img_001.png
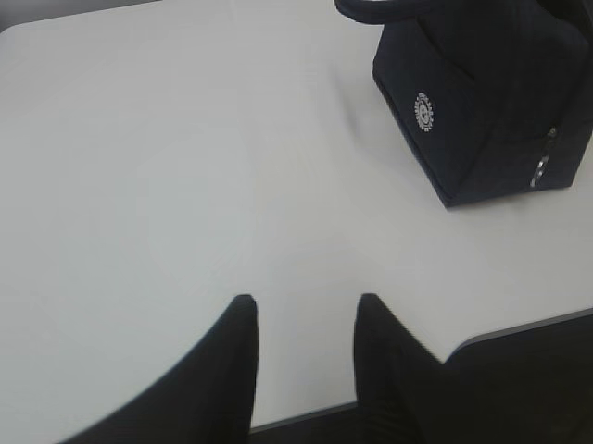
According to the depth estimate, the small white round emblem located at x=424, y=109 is 16 in from the camera.
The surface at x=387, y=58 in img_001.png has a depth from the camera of 19 in.
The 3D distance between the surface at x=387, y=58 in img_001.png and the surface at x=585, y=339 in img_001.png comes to 12 in.
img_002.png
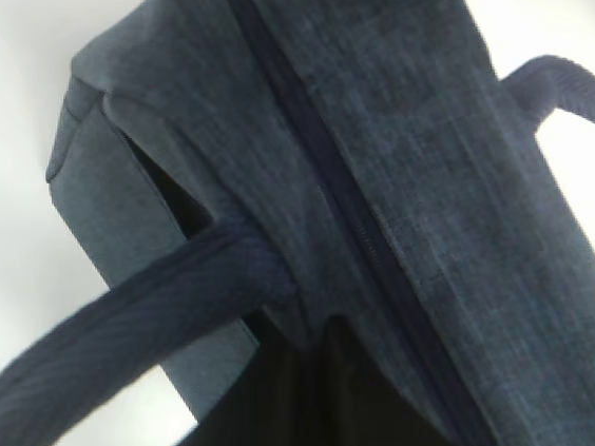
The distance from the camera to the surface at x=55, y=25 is 10 in.
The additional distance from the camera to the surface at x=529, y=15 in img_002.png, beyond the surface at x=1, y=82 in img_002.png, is 4 in.
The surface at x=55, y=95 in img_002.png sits 10 in from the camera.
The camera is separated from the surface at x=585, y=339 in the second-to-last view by 13 in.
